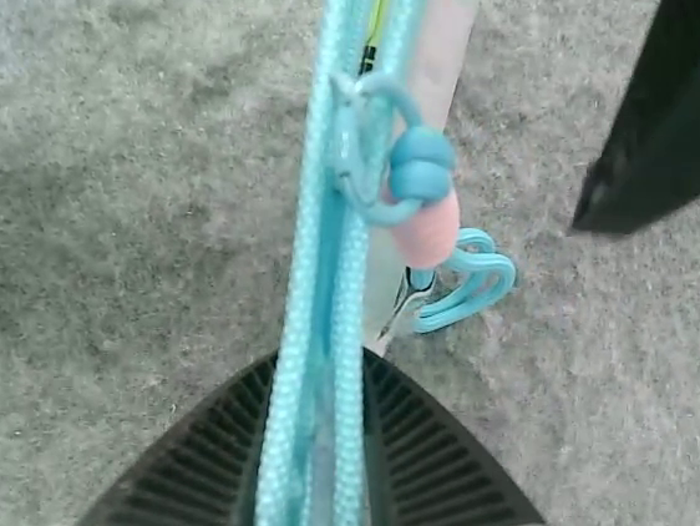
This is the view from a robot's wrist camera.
distance from camera to the grey carpet at pixel <104, 166>, in centimeters?
~18.7 cm.

Determine whether the pouch at pixel <326, 228> is positioned at a distance of less than 20 cm from the camera.
Yes.

the depth at the spot at pixel <538, 190>, in centimeters?
~23.6 cm.

